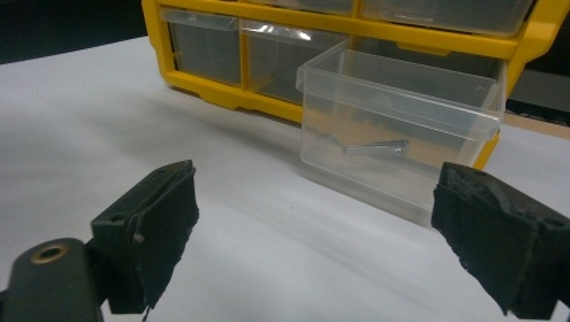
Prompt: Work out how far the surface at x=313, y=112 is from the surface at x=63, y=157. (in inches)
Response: Around 9.3 in, point to point.

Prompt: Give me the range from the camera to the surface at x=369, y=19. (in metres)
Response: Somewhere near 0.244 m.

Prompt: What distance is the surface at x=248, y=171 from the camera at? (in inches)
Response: 10.4 in or so.

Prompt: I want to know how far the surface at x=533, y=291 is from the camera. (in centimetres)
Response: It's roughly 6.3 cm from the lens.

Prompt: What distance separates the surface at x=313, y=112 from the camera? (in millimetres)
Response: About 209 mm from the camera.

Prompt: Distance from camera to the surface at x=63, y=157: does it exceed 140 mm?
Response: Yep

